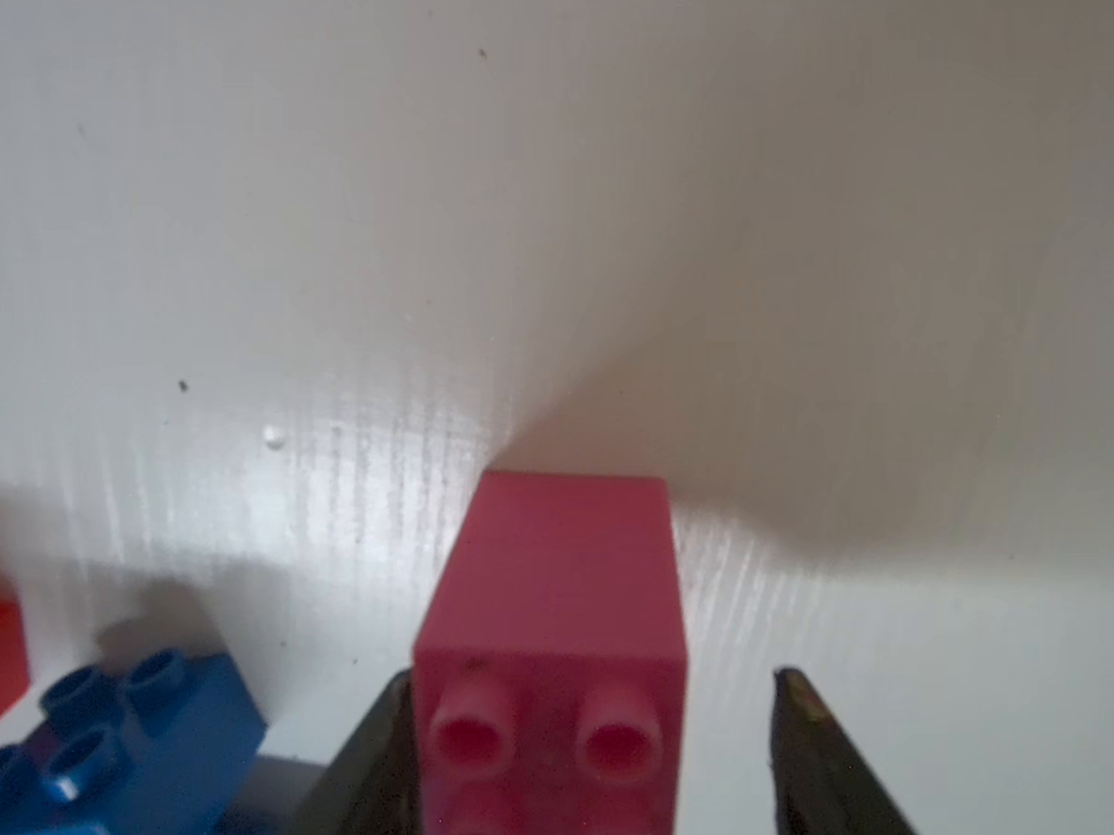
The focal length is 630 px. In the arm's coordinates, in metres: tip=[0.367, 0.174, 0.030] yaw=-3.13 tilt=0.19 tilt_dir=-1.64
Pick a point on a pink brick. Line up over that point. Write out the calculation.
Pink brick: at (554, 574)
Spot straight below the gripper: (599, 717)
Gap right in the picture: about -0.006 m
Gap up in the picture: about 0.026 m
Picture right, in the arm's axes = (cos(yaw), sin(yaw)) = (cos(-3.13), sin(-3.13)) = (-1.000, -0.012)
Picture up, in the arm's axes = (-sin(yaw), cos(yaw)) = (0.012, -1.000)
Move = gap right * picture right + gap up * picture up = -0.006 * (-1.000, -0.012) + 0.026 * (0.012, -1.000) = (0.006, -0.026) m
New position = tip + move = (0.367, 0.174) + (0.006, -0.026) = (0.373, 0.148) m
Length of the move = sqrt(0.006^2 + (-0.026)^2) = 0.027 m
Lined up before the move (within 0.02 m)? 0.027 >= 0.02, so no
